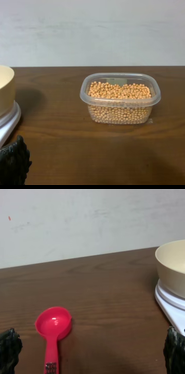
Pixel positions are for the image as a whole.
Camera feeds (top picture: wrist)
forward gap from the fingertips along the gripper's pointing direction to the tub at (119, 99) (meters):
0.197
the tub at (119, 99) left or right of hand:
right
